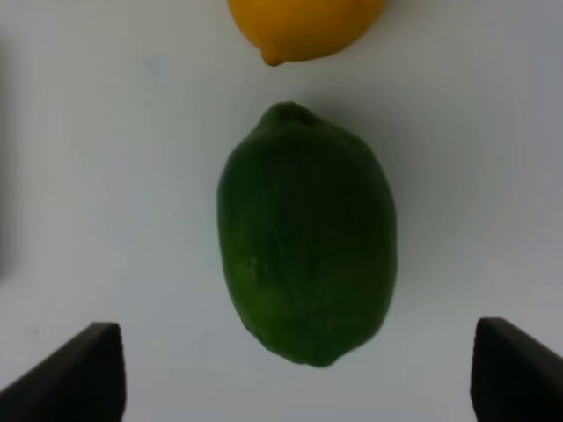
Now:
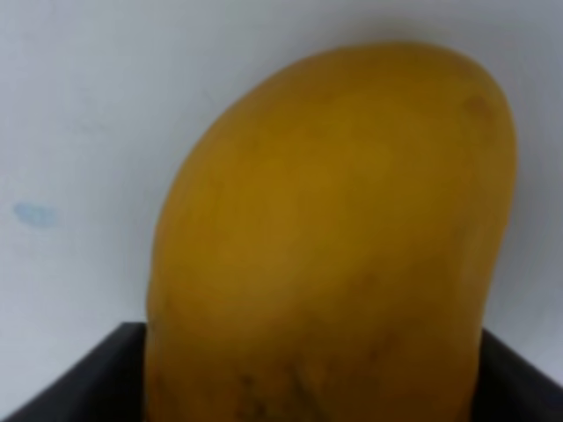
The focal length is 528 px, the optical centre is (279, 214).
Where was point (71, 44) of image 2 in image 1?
out of view
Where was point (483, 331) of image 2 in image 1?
on the gripper
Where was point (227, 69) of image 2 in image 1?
out of view
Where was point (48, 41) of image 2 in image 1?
out of view
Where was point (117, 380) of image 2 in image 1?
on the gripper
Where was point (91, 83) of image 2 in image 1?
out of view
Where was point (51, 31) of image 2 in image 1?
out of view
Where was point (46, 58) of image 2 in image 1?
out of view
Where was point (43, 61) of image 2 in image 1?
out of view
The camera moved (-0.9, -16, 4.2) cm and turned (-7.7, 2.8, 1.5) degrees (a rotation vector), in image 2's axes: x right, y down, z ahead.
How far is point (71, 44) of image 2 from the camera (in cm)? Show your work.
Same point in image 1: out of view, so can't triangulate
Depth ≈ 11.4 cm
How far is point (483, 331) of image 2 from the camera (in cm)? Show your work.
Same point in image 1: it moves with the camera, so can't triangulate
Depth ≈ 10.9 cm
